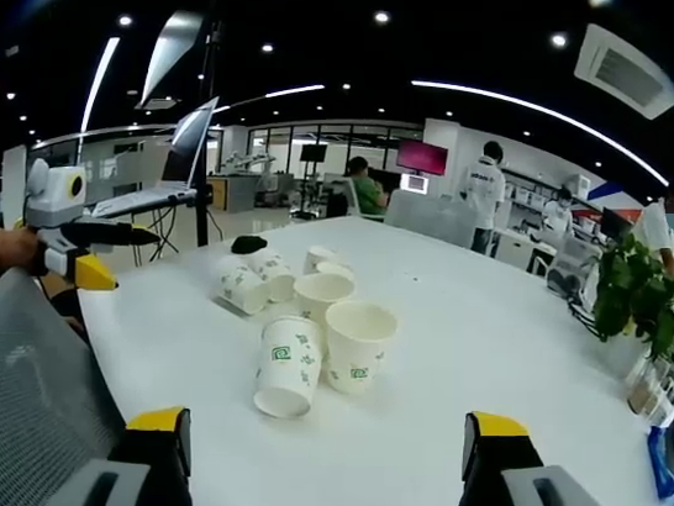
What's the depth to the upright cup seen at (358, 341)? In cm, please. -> Roughly 22.1 cm from the viewpoint.
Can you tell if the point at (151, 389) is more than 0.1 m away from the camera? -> yes
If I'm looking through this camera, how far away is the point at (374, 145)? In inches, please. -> Maybe 212.2 in.
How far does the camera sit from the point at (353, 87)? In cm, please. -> Its depth is about 387.4 cm.
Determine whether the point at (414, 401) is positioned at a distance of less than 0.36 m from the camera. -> yes
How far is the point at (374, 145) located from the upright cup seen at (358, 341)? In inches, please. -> Straight line: 228.3 in.
